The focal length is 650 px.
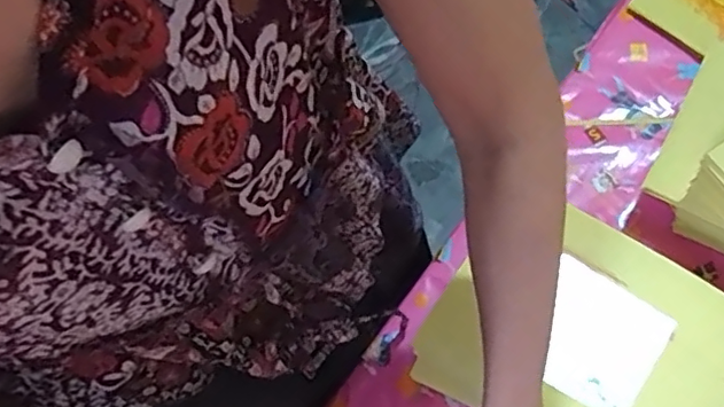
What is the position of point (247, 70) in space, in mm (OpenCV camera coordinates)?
(-40, -49, 262)

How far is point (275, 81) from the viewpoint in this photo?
0.931 feet

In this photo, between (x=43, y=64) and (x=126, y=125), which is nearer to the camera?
(x=43, y=64)

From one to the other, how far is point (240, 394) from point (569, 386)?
58.9 cm

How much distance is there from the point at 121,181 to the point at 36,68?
0.063 m

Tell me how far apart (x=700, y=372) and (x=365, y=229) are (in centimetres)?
27.1

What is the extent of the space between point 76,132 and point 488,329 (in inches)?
9.67

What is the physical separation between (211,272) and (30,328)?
0.085m

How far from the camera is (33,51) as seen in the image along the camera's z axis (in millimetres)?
212

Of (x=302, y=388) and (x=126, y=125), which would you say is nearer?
(x=126, y=125)

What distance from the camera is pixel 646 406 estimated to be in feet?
1.451

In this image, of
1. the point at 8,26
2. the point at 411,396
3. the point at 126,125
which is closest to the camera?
the point at 8,26

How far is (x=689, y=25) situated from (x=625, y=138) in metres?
0.138

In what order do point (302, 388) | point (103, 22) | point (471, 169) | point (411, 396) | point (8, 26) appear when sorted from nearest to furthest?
point (8, 26) → point (103, 22) → point (471, 169) → point (411, 396) → point (302, 388)

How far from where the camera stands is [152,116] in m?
0.249

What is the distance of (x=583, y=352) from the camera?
0.467 meters

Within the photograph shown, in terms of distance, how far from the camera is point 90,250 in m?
0.284

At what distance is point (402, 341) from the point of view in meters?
0.596

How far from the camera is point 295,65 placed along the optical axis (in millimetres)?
291

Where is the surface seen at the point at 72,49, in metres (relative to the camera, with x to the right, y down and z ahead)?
(-0.084, -0.045, 0.221)

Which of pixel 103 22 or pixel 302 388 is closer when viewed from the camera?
pixel 103 22

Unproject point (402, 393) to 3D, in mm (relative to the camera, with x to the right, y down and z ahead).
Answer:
(38, 172, 579)

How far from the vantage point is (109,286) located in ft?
0.989
